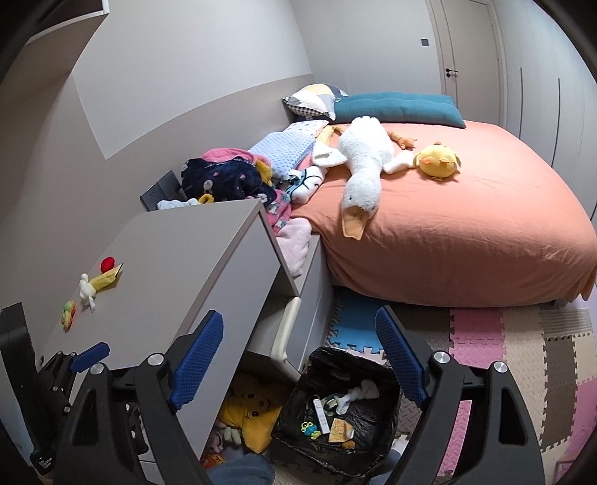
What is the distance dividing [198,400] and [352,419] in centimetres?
65.0

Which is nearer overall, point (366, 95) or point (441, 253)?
point (441, 253)

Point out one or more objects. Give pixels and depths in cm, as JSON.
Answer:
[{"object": "white cloth", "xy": [358, 394], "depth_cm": 71.4}, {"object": "black bag", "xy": [376, 373], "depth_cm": 65.1}, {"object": "dresser drawer", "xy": [287, 328], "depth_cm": 57.3}]

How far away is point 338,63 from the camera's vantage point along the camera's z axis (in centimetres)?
195.9

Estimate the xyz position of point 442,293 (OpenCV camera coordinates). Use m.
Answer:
(0.589, 0.172, 0.800)

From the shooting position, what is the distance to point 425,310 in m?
0.909

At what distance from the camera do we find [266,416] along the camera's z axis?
67.7 cm

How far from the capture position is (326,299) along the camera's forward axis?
3.084 feet

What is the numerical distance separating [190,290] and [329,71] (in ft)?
9.323

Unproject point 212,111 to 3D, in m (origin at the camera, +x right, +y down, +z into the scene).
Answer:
(-0.404, -0.660, 0.872)

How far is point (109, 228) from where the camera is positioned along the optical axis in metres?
0.516

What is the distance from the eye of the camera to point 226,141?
0.993m

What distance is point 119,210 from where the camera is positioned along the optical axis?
546mm

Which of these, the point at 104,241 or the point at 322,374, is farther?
the point at 322,374

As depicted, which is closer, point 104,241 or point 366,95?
point 104,241

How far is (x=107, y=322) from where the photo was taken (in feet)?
0.946

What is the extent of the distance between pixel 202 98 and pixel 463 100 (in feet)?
9.408

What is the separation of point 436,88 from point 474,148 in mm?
1659
